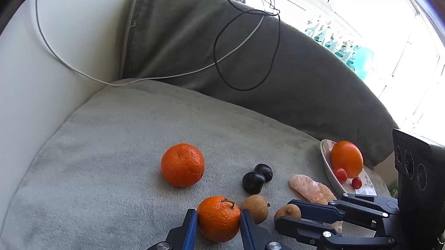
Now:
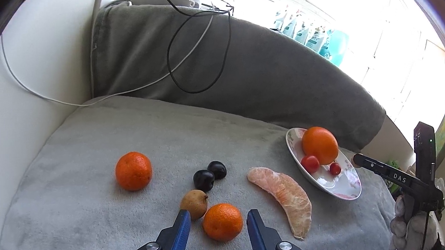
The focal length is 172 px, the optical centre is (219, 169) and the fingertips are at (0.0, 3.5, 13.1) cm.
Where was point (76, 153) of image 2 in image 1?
[106, 135]
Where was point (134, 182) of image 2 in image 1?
[187, 178]
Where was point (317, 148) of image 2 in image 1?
[346, 161]
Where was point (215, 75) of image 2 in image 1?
[263, 76]
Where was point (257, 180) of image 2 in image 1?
[299, 187]
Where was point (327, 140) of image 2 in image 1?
[355, 155]
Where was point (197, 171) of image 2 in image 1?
[248, 173]
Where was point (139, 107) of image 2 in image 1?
[176, 95]
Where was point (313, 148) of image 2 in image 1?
[342, 161]
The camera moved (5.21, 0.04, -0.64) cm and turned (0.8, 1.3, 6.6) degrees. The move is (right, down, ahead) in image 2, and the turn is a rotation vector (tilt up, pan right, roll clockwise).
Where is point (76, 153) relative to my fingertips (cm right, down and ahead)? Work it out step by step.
In image 1: (106, 135)
Lens distortion: too large to triangulate
Depth by eye ≈ 16.7 cm
Right of the camera ≈ -18.7 cm
Down from the camera ≈ -2.2 cm
From the fingertips = (right, down, depth) − fingertips = (-18.7, -2.2, 16.7) − (0.0, 3.5, 13.1) = (-18.7, -5.7, 3.6) cm
Between the fingers? no
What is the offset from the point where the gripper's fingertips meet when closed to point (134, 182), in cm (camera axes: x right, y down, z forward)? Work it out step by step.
In image 1: (187, 178)
Lens distortion: too large to triangulate
Depth by eye ≈ 15.2 cm
Right of the camera ≈ -8.2 cm
Down from the camera ≈ 1.2 cm
From the fingertips = (right, down, depth) − fingertips = (-8.2, 1.2, 15.2) − (0.0, 3.5, 13.1) = (-8.2, -2.3, 2.1) cm
Between the fingers? no
